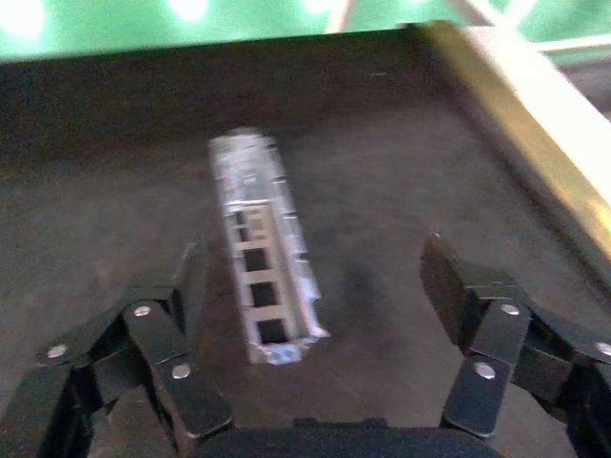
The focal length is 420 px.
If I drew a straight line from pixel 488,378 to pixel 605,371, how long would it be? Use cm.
2.8 centimetres
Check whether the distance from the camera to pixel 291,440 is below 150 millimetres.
yes
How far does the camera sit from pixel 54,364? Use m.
0.092 metres
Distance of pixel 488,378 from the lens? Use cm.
8.7 centimetres
